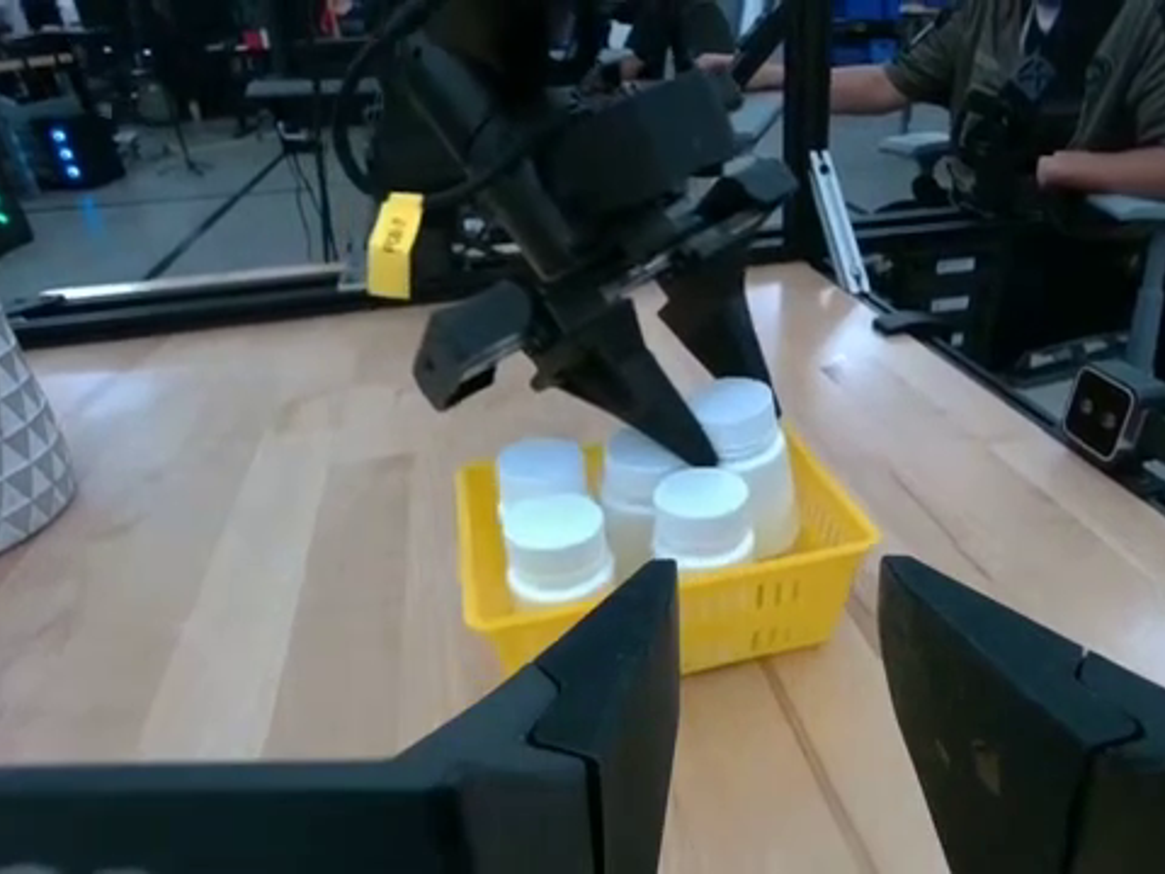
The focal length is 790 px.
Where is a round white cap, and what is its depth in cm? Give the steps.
Position in the image: (734, 404)
Edge pixels: (706, 434), (774, 395)
Apparent size = √((774 − 706)² + (434 − 395)²) = 78 px
Actual size ≈ 3.2 cm
Distance from the camera = focal length × actual size / apparent size = 790 × 3.2 / 78 = 32.4 cm
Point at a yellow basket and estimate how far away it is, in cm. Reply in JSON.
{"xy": [760, 608], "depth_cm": 28.6}
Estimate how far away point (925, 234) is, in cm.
82.5
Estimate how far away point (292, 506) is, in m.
0.42
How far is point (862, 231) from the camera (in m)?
0.82
